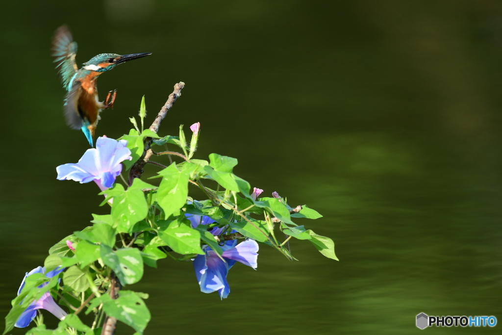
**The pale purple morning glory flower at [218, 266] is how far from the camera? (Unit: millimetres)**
~724 mm.

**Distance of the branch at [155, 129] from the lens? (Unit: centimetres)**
~72.1 cm.

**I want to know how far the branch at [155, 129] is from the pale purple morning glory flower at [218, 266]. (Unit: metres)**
~0.147 m.

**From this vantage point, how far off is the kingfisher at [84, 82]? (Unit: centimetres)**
~85.4 cm.

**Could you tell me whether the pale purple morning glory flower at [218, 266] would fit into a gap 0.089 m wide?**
Yes.

